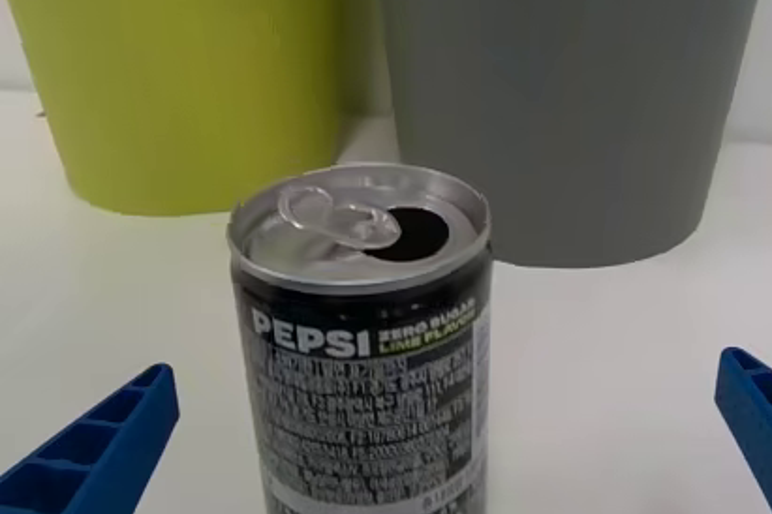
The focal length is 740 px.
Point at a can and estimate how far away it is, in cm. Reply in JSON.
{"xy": [365, 327], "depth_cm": 12.7}
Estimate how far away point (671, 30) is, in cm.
28.8
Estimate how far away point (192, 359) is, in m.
0.272
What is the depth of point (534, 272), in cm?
32.8
